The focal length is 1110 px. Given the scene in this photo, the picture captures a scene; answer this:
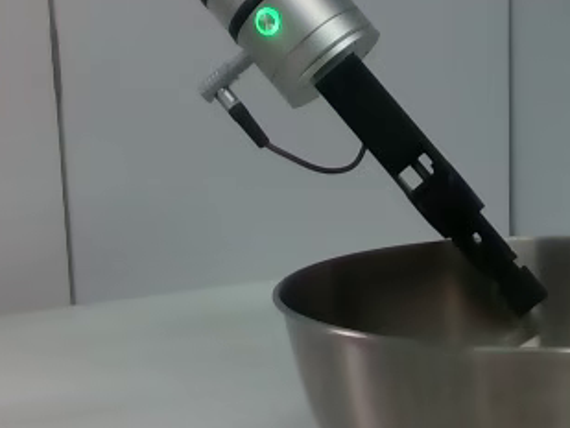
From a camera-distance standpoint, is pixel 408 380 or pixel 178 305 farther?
pixel 178 305

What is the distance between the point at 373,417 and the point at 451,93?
2.020 ft

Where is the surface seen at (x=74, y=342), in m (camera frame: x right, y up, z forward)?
(-0.138, -0.085, 0.761)

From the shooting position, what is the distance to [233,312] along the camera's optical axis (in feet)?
2.702

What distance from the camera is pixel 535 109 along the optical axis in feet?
3.159

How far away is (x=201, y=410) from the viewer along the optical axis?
0.599 meters

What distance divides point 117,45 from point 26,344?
237 millimetres

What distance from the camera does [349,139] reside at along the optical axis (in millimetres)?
936

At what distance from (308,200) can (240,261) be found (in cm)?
7.6

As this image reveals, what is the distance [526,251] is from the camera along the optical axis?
53.5cm

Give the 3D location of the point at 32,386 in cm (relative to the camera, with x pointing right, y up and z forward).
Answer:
(-14.4, -10.0, 66.7)

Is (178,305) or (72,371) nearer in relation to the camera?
(72,371)

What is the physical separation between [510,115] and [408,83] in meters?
0.109

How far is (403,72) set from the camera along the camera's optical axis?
0.947 meters

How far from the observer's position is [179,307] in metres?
0.847

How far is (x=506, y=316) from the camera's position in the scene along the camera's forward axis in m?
0.524

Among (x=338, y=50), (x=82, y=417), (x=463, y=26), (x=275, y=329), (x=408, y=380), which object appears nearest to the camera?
(x=408, y=380)

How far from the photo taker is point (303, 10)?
49.5 cm

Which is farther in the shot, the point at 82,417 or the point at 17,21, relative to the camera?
the point at 17,21

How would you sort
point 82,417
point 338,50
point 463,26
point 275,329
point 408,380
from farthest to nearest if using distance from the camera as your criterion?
point 463,26 > point 275,329 > point 82,417 > point 338,50 > point 408,380

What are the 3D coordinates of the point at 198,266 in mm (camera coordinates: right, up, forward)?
(-69, -42, 906)

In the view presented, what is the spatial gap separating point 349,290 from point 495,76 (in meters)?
0.529

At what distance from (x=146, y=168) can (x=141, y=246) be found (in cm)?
6.1
